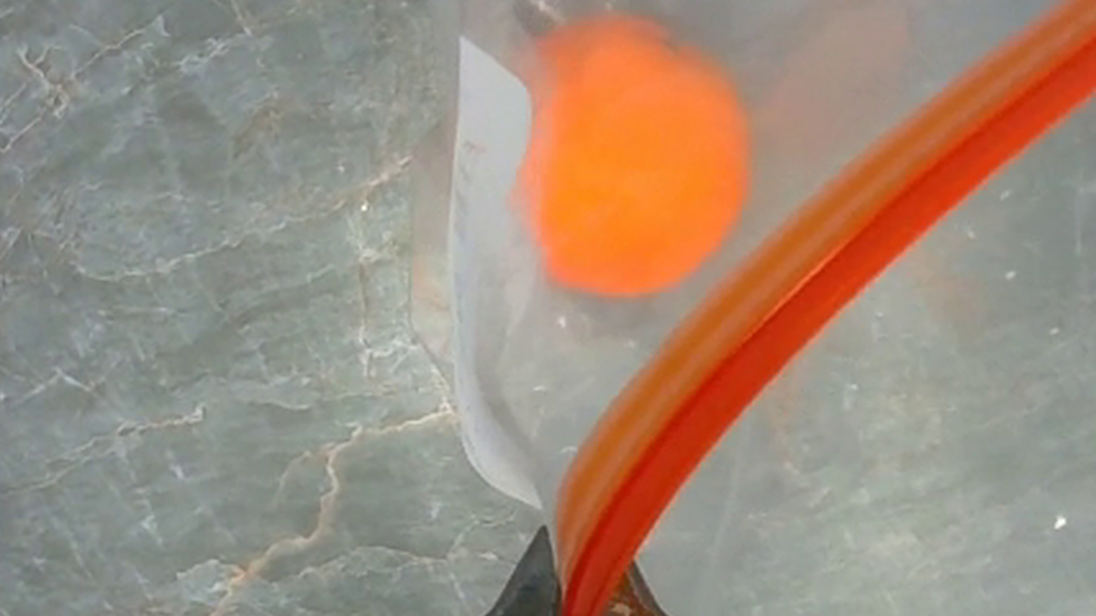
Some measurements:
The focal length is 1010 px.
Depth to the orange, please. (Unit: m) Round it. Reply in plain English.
It's 0.33 m away.

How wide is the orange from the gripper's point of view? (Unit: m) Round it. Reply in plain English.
0.07 m, roughly.

